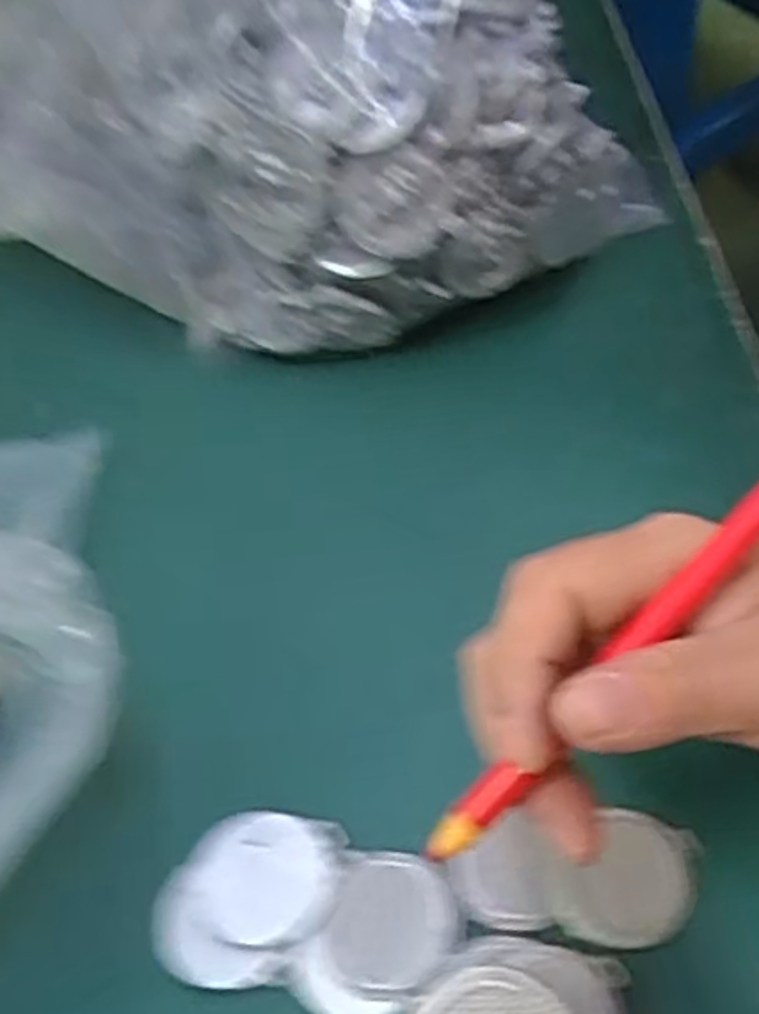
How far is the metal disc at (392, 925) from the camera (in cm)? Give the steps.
Opposite edges: (392, 851), (392, 999)
Actual size ≈ 4.5 cm
Size in pixels = 999 - 851 = 148 px
Focal length ≈ 1060 px
Distance = focal length * actual size / size in pixels = 1060 * 4.5 / 148 = 32.2 cm
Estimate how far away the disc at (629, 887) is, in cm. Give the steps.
Opposite edges: (544, 878), (695, 878)
Actual size ≈ 4.6 cm
Size in pixels = 695 - 544 = 151 px
Distance = focal length * actual size / size in pixels = 1060 * 4.6 / 151 = 32.3 cm
